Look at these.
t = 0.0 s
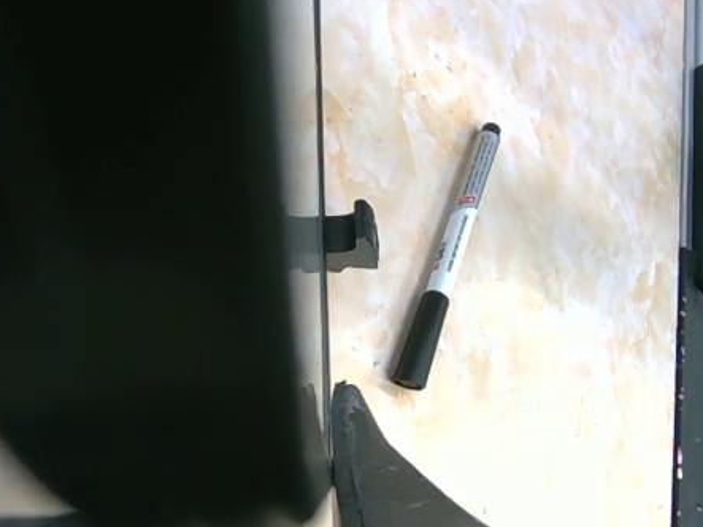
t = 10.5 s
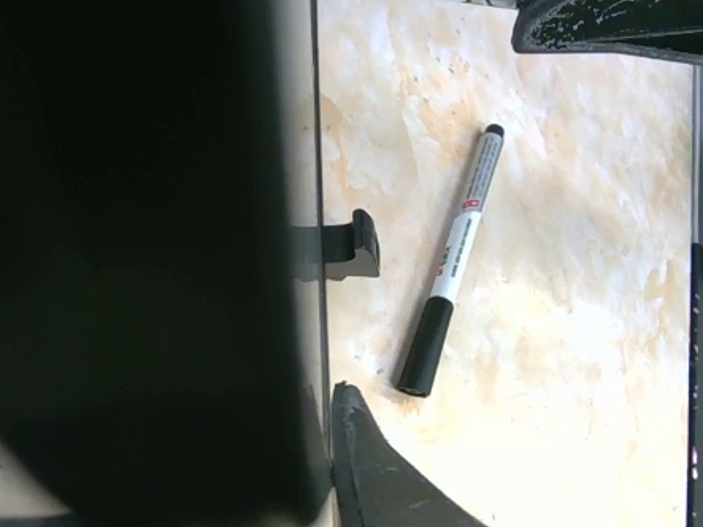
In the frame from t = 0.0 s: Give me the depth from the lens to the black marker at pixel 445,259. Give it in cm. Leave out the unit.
28.1
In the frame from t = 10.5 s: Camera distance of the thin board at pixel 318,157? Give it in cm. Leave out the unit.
25.7
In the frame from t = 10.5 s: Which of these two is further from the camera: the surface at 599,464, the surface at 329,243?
surface at 599,464
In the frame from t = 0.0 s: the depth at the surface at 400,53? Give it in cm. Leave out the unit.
30.7
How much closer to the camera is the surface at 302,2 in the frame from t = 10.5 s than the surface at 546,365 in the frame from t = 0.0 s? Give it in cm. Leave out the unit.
6.1
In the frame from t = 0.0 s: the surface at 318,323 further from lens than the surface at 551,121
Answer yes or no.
No.
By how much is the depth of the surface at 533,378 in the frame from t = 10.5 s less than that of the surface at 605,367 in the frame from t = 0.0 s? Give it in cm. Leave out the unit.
4.9
